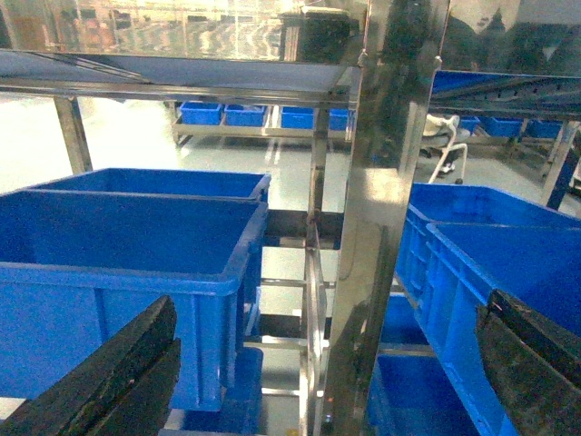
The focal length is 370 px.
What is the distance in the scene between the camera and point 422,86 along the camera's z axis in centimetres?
17.8

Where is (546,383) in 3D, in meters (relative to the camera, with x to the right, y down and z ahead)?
(0.050, 0.032, 0.073)

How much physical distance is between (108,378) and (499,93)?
1.667ft

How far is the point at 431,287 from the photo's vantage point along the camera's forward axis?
569mm

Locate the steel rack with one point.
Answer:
(381, 228)

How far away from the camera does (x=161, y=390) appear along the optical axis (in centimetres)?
9.2

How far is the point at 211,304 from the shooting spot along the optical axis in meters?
0.36

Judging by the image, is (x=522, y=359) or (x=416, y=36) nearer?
(x=522, y=359)

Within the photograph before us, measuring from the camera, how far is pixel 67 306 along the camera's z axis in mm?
364

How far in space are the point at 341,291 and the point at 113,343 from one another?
18.0cm

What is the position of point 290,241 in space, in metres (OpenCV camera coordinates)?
(-0.021, 0.041, 1.050)

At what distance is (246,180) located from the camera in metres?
1.01

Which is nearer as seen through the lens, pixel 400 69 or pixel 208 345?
pixel 400 69

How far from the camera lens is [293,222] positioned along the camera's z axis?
1062 mm

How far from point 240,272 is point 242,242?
0.294 feet

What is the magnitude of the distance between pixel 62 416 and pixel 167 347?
0.103ft

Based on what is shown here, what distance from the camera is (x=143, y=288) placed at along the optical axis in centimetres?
34.8

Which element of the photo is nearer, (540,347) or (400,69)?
(540,347)
